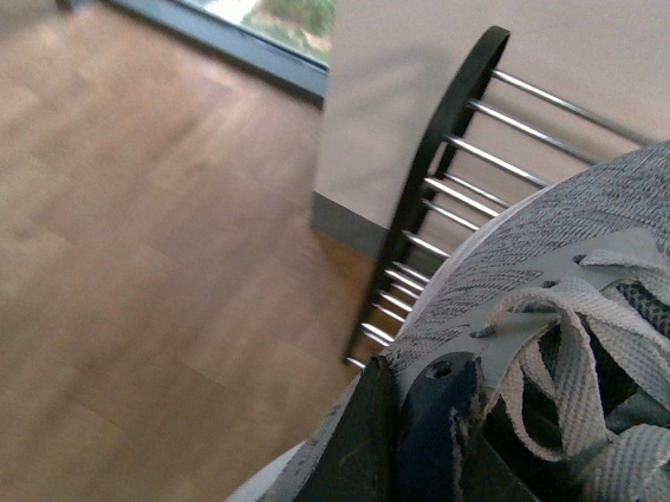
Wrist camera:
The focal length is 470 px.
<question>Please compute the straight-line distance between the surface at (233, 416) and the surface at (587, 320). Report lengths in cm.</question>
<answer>72.8 centimetres</answer>
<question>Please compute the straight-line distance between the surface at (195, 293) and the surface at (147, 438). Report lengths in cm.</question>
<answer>25.5 centimetres</answer>
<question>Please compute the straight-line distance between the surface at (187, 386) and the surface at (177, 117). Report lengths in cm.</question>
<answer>61.4 centimetres</answer>
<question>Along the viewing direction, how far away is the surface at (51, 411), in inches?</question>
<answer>28.1 inches</answer>
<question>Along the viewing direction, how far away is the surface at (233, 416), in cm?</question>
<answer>73.8 centimetres</answer>
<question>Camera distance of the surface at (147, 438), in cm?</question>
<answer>70.8 centimetres</answer>
